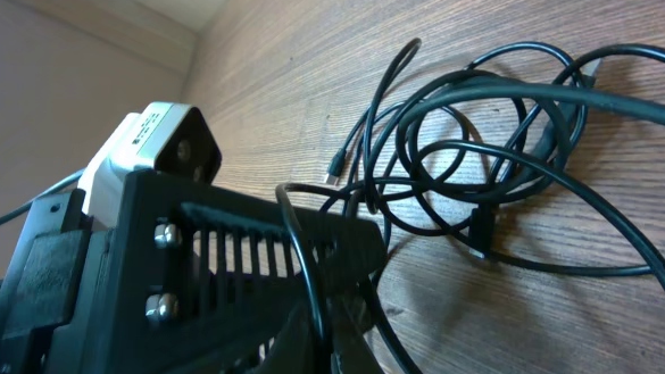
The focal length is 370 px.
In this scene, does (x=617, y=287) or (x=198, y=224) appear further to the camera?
(x=617, y=287)

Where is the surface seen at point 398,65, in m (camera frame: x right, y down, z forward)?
(0.044, -0.082, 0.247)

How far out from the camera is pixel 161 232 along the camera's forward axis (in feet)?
0.327

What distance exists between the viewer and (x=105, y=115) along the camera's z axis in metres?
0.774

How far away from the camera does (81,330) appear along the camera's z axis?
8.6 cm

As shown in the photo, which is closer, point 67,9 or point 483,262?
point 483,262

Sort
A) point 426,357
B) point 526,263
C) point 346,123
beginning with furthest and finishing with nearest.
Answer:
point 346,123
point 426,357
point 526,263

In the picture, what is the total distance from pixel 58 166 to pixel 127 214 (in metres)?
0.814

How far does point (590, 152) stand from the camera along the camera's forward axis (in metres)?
0.150

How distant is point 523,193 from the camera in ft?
0.525

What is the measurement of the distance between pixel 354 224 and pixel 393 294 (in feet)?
0.355

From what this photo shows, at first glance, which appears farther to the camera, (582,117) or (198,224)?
(582,117)

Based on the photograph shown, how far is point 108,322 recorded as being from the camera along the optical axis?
0.081 metres

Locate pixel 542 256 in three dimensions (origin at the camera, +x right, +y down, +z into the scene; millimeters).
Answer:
(87, 29, 155)

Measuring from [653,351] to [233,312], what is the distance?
0.439 ft

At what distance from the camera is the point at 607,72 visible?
5.99 inches

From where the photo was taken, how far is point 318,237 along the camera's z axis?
0.366 feet

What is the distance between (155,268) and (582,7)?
202 mm

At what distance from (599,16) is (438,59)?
3.35 inches

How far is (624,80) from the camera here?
0.147 m

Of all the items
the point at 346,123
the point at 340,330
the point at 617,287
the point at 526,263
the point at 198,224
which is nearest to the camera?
the point at 340,330

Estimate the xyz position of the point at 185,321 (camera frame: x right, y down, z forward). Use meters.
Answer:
(-0.036, 0.033, 0.089)
